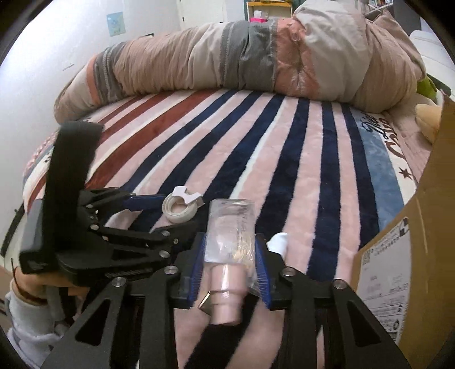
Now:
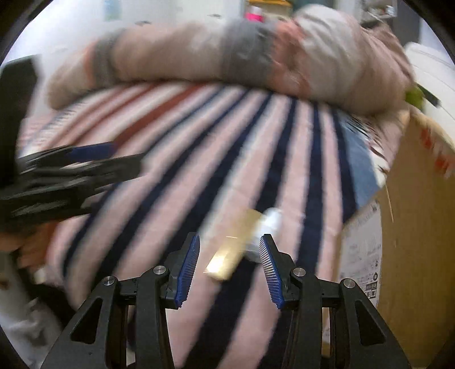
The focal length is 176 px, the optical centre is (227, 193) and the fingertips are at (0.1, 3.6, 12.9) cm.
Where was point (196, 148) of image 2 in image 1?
[192, 161]
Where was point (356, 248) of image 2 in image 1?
[376, 280]
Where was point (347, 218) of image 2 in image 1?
[368, 239]
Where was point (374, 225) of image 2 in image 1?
[401, 254]
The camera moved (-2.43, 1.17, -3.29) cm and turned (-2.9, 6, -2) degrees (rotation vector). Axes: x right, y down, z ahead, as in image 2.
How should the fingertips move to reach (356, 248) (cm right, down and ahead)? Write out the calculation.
Match in image 1: (376, 280)
Lens distortion: too large to triangulate
Depth by eye ≈ 13.1 cm
Right of the camera ≈ 12.6 cm
Down from the camera ≈ 5.3 cm
From the fingertips = (right, down, depth) - fingertips = (12.6, 5.3, 13.1) - (0.1, 3.6, 12.9) = (12.5, 1.7, 0.2) cm
Between the fingers? no
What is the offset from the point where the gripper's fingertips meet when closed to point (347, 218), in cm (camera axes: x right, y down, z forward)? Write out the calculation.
Match in image 1: (368, 239)
Lens distortion: too large to triangulate
Depth by eye ≈ 20.2 cm
Right of the camera ≈ 16.9 cm
Down from the camera ≈ 3.5 cm
From the fingertips = (right, down, depth) - fingertips = (16.9, 3.5, 20.2) - (0.1, 3.6, 12.9) = (16.8, -0.1, 7.3) cm
Between the fingers? no
